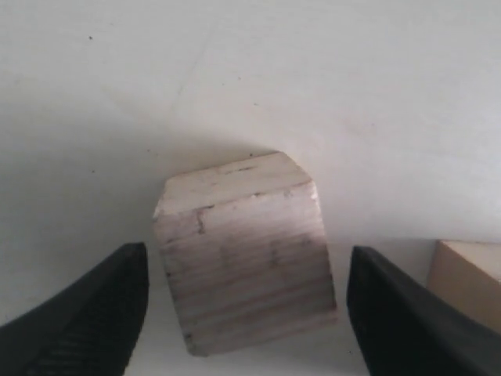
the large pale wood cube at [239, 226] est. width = 50 mm.
